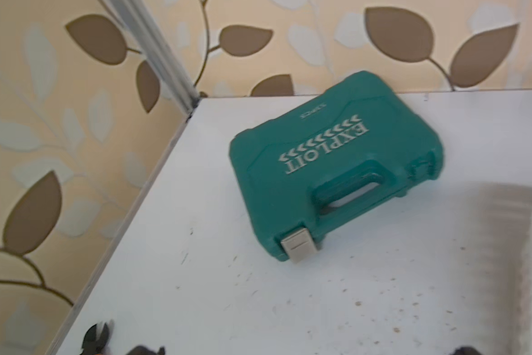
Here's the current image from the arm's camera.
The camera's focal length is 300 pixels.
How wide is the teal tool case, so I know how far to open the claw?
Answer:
Probably around 238 mm.
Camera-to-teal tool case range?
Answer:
Maybe 386 mm.
